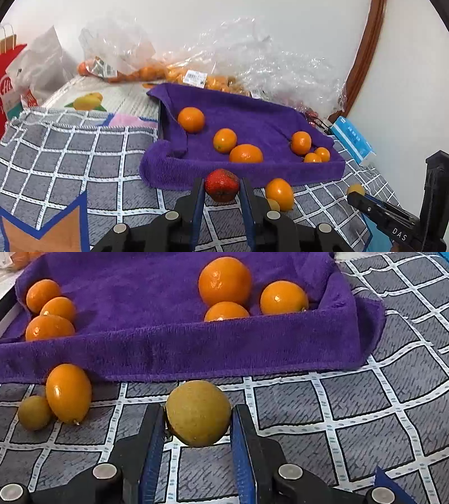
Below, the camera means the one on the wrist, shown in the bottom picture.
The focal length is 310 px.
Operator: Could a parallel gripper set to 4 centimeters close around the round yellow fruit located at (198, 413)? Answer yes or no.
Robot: Yes.
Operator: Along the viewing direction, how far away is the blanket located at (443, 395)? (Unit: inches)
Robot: Its depth is about 5 inches.
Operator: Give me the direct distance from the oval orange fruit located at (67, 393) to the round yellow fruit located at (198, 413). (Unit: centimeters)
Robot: 11 centimeters or so.
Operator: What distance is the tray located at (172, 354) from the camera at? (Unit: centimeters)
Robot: Roughly 19 centimeters from the viewpoint.
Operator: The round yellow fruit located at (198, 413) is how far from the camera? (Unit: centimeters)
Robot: About 11 centimeters from the camera.
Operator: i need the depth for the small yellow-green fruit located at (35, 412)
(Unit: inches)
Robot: The depth is 7 inches.
